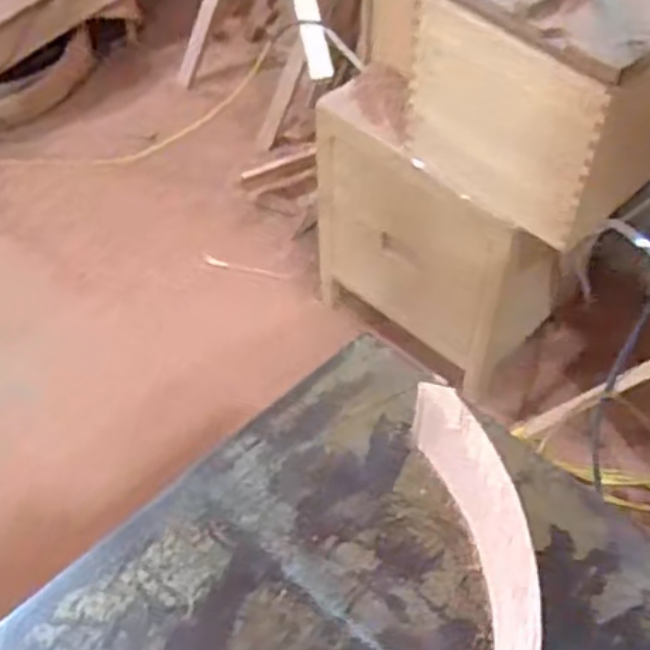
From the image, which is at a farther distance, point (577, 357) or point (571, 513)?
point (577, 357)

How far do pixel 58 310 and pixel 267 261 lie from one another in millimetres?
489

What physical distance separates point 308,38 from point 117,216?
0.640 metres

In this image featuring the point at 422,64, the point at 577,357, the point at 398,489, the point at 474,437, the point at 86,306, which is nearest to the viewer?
the point at 474,437

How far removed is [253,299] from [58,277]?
0.469 meters

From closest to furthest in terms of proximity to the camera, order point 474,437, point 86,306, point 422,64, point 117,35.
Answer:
1. point 474,437
2. point 422,64
3. point 86,306
4. point 117,35

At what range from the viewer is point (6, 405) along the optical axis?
1789mm

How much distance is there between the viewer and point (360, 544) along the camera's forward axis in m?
0.642

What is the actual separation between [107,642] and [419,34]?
92.9 centimetres

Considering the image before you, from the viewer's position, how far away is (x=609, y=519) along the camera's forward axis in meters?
0.649

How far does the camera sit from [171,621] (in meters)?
0.609

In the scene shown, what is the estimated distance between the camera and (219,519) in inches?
26.14

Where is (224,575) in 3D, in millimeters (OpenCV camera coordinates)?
(-79, 201, 631)

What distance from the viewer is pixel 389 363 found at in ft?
2.533

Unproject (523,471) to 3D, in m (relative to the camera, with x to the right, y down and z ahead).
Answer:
(0.175, 0.129, 0.673)

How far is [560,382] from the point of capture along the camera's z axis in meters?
1.604

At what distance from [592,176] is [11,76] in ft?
5.627

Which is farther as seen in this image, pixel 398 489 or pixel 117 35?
pixel 117 35

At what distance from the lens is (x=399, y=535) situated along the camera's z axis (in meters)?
0.647

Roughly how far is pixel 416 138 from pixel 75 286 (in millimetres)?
979

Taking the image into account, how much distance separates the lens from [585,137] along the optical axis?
1.068 meters

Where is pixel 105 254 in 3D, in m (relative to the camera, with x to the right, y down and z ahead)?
(-0.521, -0.162, 2.023)

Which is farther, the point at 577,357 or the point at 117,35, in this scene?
the point at 117,35
